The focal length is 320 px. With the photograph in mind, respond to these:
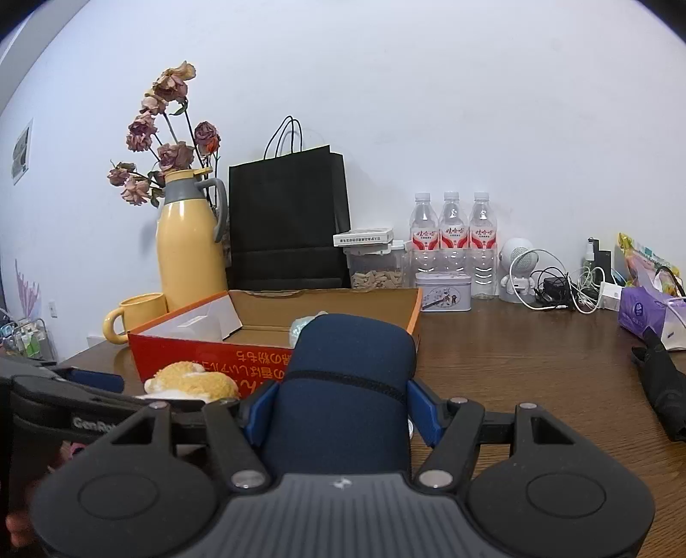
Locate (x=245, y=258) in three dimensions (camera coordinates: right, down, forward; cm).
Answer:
(-21.7, -11.2, 67.4)

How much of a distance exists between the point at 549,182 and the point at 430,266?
0.351 m

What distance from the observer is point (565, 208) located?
570mm

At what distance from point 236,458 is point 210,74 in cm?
100.2

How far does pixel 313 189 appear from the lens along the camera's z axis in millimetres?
592

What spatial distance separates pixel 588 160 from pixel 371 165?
530 mm

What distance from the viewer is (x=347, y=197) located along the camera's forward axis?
69.3 cm

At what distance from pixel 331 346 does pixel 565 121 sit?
77.9 centimetres

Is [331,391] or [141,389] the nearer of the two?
[331,391]

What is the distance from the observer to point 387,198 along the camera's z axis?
0.673 meters

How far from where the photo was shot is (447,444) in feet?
0.228

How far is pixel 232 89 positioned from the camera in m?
0.677

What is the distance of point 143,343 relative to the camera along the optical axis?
1.043 ft

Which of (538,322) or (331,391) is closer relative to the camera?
(331,391)

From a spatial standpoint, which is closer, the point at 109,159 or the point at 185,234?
the point at 185,234

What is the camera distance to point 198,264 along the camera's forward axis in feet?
1.822

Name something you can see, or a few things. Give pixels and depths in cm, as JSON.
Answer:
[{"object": "navy roll", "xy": [347, 378], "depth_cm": 12.5}]

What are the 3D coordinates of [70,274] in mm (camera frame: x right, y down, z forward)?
(-1228, -155, 1034)
